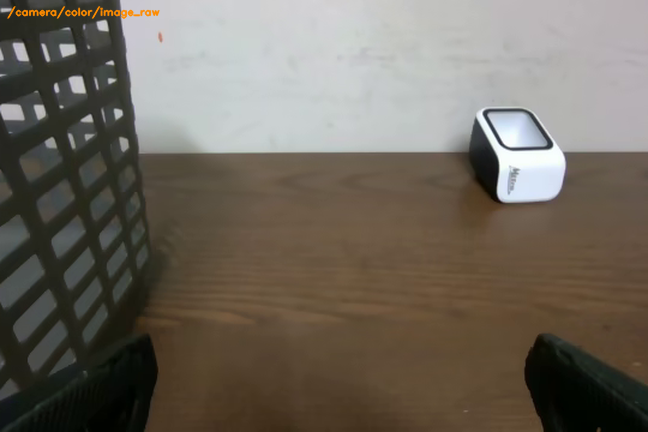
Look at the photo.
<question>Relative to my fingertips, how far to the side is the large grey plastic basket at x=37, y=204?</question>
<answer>148 mm to the left.</answer>
